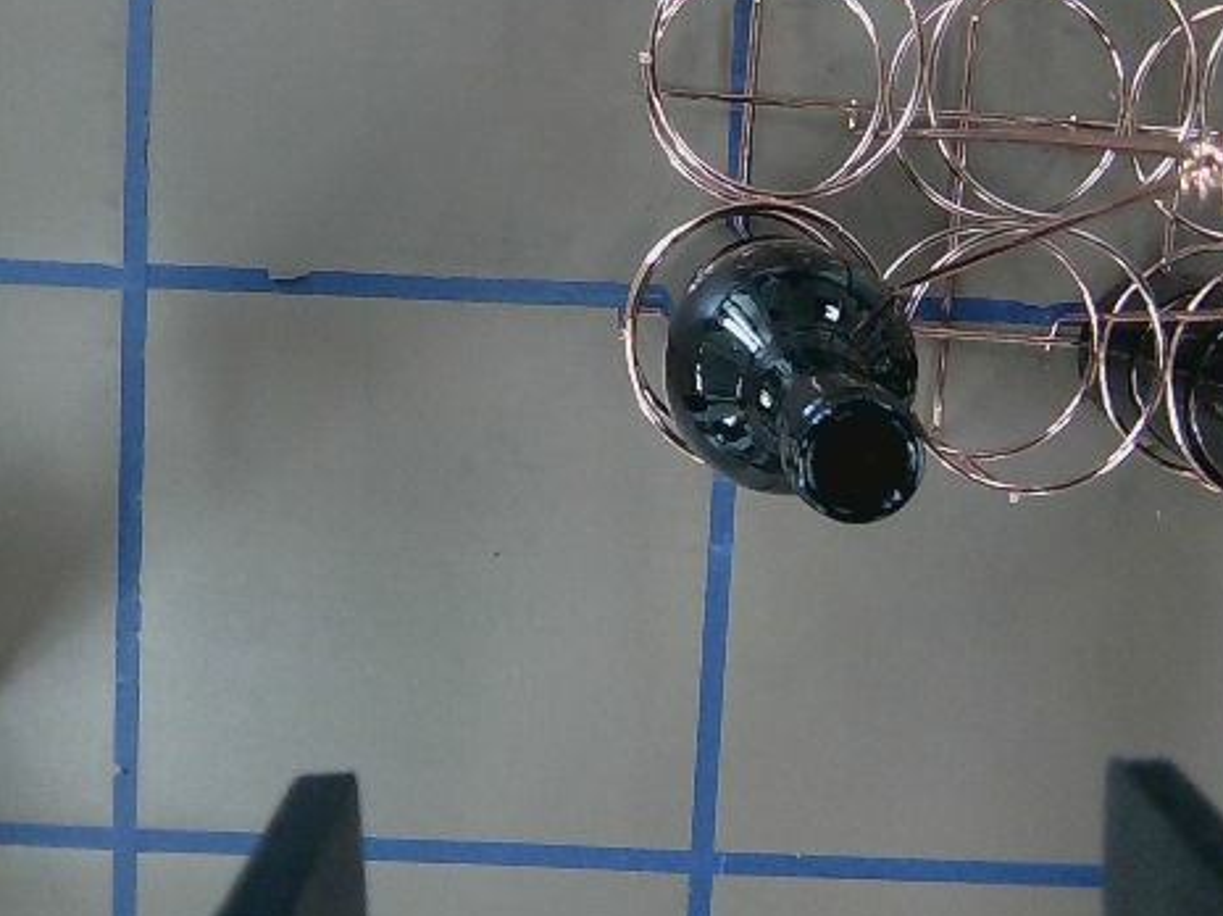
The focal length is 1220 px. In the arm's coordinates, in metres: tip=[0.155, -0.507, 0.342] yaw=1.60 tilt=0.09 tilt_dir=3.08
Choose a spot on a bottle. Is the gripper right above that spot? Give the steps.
Bottle: at (819, 393)
Where the gripper would land: (660, 467)
Offset right in the picture ≈ 0.029 m
Offset up in the picture ≈ 0.044 m
Picture right, in the arm's axes = (cos(yaw), sin(yaw)) = (cos(1.60), sin(1.60)) = (-0.029, 1.000)
Picture up, in the arm's axes = (-sin(yaw), cos(yaw)) = (-1.000, -0.029)
Move = offset right × picture right + offset up × picture up = 0.029 × (-0.029, 1.000) + 0.044 × (-1.000, -0.029) = (-0.045, 0.028) m
Goal = tip + move = (0.155, -0.507) + (-0.045, 0.028) = (0.110, -0.479) m
Length of the move = √((-0.045)² + 0.028²) = 0.053 m
Lined up (within 0.02 m)? 0.053 ≥ 0.02, so no
